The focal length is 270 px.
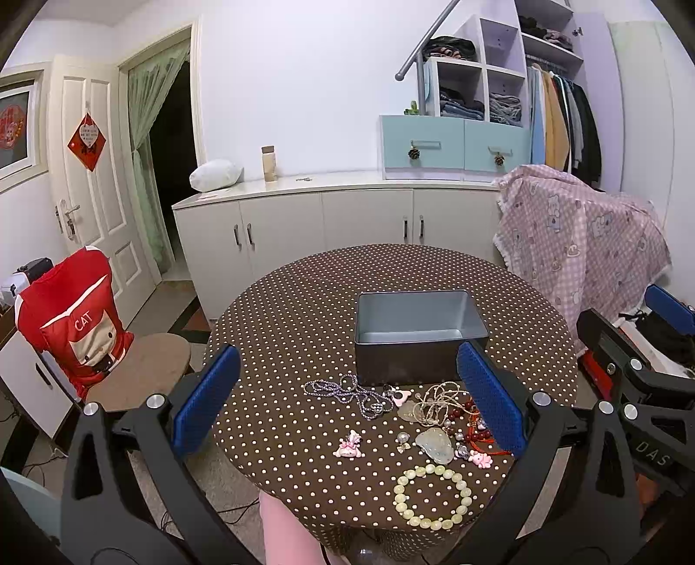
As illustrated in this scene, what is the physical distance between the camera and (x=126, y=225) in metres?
1.492

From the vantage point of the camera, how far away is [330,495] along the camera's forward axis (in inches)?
6.53

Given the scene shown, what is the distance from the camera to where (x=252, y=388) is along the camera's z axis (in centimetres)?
27.5

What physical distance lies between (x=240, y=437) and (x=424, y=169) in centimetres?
113.9

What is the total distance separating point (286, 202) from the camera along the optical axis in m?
1.073

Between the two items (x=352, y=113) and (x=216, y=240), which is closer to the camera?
(x=216, y=240)

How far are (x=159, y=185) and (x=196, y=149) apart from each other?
94.8 cm

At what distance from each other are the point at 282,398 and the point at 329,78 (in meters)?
1.495

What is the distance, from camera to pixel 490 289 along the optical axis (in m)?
0.428

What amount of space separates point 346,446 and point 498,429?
7.55 inches

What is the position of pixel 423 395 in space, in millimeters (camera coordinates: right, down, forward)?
(80, 135, 259)

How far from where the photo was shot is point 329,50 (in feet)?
3.617

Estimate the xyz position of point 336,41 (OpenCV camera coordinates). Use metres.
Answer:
(-0.069, -1.248, 1.074)

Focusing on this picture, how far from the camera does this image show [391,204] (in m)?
1.060

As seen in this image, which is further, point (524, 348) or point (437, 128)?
point (437, 128)

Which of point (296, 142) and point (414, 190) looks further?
point (296, 142)

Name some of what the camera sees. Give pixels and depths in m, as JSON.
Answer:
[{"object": "cream cabinet run", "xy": [330, 217], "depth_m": 1.096}]

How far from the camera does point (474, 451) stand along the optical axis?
0.185 metres
